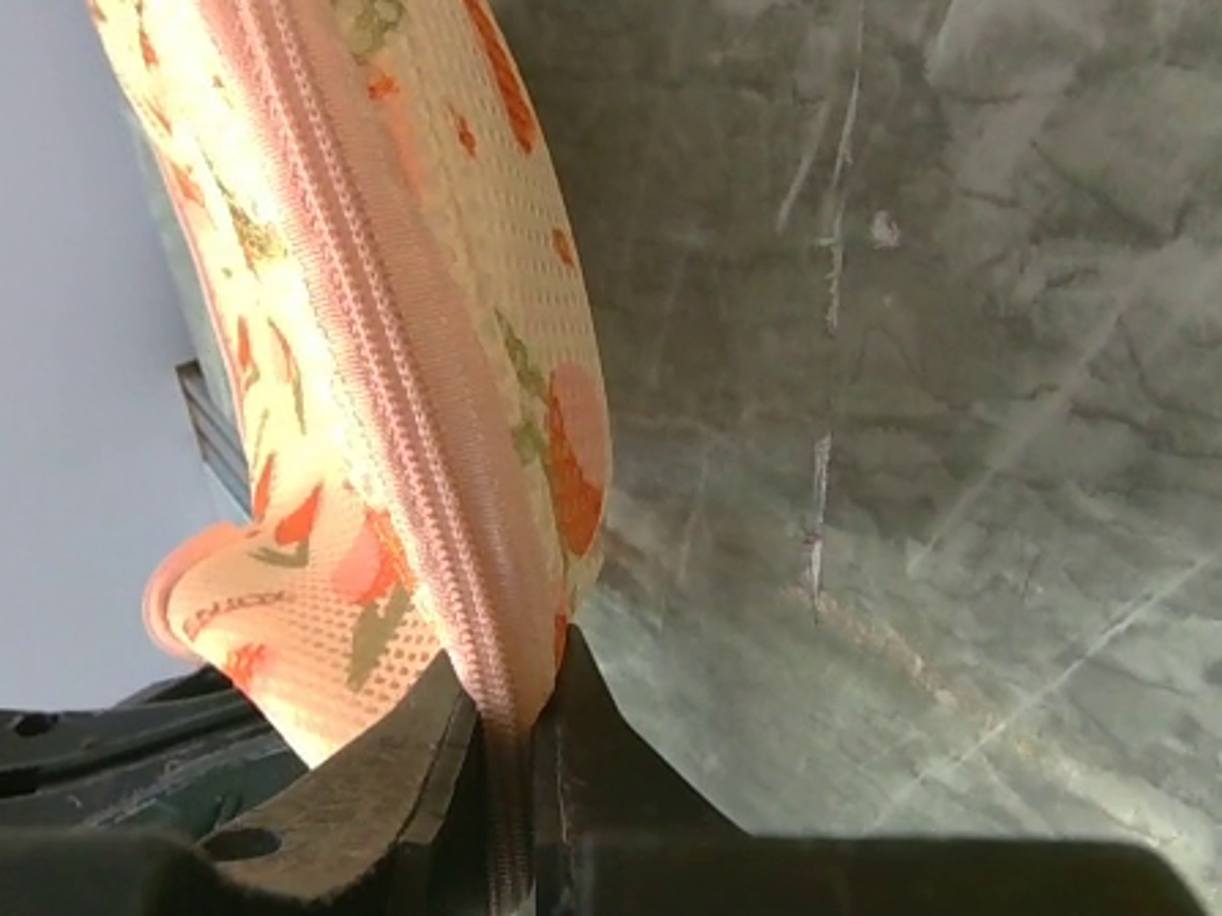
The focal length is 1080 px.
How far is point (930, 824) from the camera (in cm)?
21.1
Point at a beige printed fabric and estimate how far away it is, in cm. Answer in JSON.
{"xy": [299, 602], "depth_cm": 20.4}
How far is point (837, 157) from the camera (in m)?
0.163
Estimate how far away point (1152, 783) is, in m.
0.160
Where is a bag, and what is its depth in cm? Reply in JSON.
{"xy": [310, 61], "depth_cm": 10.3}
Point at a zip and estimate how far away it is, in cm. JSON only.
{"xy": [389, 307], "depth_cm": 10.5}
